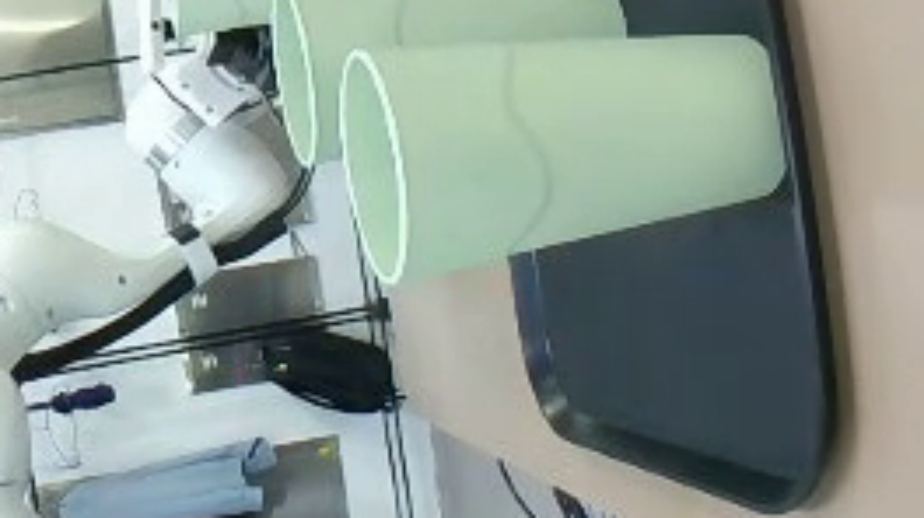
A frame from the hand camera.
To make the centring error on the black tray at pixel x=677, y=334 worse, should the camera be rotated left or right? left
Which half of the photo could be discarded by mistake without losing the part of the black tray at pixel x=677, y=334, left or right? left
